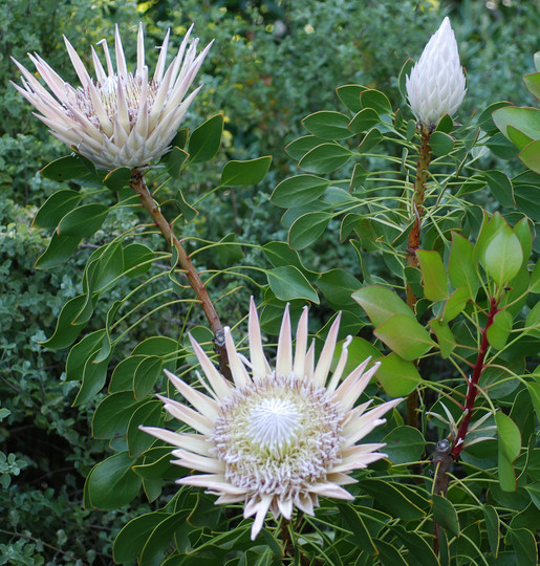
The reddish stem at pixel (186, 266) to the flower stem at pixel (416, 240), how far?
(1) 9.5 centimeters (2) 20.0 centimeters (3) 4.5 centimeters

2

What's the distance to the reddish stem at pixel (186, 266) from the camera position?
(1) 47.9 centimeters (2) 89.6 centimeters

2

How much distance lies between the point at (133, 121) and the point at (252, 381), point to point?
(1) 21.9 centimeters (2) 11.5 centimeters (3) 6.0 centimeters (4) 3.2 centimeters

1

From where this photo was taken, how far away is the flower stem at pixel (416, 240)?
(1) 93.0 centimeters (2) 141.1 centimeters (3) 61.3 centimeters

1

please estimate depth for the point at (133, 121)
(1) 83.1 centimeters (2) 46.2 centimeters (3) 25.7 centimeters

1

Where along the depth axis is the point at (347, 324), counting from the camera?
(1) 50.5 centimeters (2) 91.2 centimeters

2

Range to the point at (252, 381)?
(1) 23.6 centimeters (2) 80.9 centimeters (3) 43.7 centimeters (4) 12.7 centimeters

2

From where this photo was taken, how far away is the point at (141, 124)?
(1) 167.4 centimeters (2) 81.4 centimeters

2

